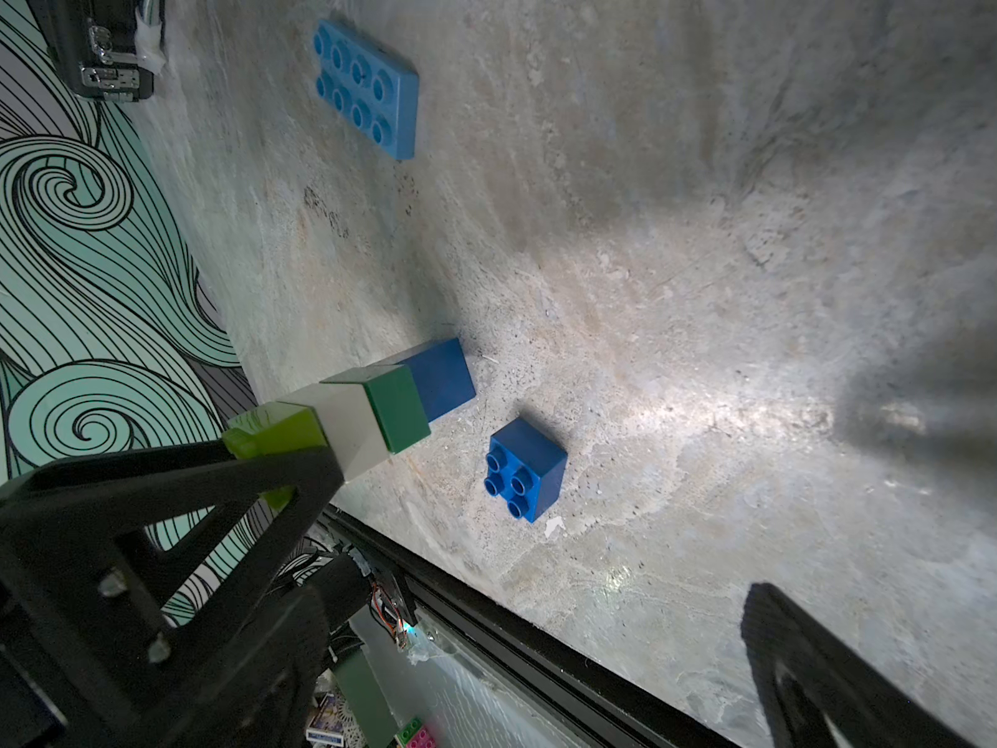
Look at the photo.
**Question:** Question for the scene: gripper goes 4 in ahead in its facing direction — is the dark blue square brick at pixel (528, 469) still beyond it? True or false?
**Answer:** False

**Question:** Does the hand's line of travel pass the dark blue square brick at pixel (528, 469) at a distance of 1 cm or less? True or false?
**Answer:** False

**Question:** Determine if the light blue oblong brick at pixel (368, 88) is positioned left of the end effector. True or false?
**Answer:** True

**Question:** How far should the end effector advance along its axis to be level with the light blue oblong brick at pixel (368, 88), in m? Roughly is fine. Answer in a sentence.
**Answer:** Ignoring sideways offset, the light blue oblong brick at pixel (368, 88) is ahead of the fingertips along the gripper's pointing direction by 0.15 m.

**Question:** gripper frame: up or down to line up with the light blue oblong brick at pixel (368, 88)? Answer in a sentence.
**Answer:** In the end effector's frame, pointing straight at the light blue oblong brick at pixel (368, 88) requires the gripper to move up.

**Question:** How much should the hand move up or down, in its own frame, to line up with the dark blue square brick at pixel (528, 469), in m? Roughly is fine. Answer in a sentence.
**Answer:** For the arm to point straight at the dark blue square brick at pixel (528, 469), its up/down shift in the gripper's own frame is 0.03 m down.

